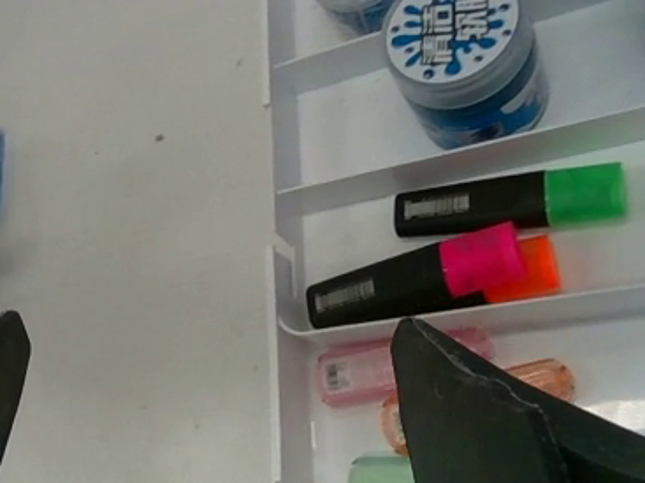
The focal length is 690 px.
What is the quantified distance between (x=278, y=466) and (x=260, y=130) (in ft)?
0.69

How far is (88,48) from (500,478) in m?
0.52

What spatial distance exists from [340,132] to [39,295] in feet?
0.79

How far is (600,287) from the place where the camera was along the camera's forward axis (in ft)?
1.06

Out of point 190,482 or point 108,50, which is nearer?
point 190,482

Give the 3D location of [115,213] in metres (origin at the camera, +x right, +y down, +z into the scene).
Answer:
(-0.142, -0.019, 0.461)

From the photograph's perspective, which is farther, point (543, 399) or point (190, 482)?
point (190, 482)

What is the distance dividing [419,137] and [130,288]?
20.2 centimetres

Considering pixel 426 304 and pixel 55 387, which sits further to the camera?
pixel 55 387

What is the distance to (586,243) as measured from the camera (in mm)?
331

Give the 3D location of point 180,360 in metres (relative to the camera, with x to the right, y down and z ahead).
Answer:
(-0.085, 0.071, 0.402)

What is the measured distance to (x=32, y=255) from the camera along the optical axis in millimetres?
481

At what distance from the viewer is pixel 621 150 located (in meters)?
0.34

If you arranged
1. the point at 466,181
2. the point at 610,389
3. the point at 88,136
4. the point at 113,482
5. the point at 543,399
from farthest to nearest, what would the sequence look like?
the point at 88,136, the point at 113,482, the point at 466,181, the point at 610,389, the point at 543,399

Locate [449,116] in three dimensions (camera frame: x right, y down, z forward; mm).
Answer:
(58, -58, 330)

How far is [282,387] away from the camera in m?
0.33

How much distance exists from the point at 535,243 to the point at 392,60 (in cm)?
10.5

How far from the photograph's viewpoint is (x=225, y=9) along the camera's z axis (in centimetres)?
48.0

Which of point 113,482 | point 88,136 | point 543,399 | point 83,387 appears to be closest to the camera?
point 543,399

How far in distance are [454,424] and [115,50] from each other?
47.4cm

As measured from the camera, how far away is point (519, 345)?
32.9 centimetres

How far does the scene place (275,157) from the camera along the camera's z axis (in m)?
0.38

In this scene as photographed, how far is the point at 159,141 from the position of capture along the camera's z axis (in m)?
0.47
